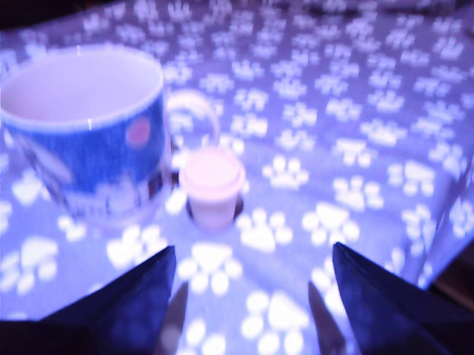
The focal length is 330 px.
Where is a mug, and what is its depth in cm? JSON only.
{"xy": [86, 109], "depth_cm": 21.6}
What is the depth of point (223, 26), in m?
0.438
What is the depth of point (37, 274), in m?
0.181
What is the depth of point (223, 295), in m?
0.175
